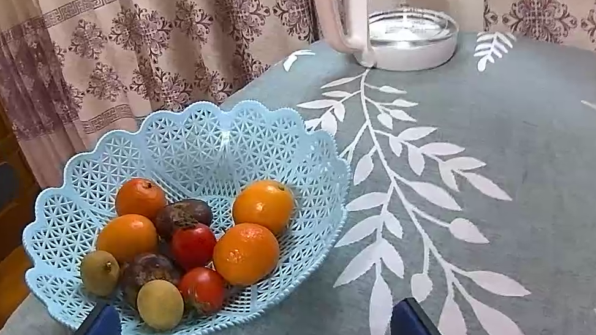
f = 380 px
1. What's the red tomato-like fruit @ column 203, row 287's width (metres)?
0.026
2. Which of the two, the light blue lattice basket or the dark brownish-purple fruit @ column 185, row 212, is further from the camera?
light blue lattice basket
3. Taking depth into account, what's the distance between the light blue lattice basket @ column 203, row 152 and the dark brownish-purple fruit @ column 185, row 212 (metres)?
0.083
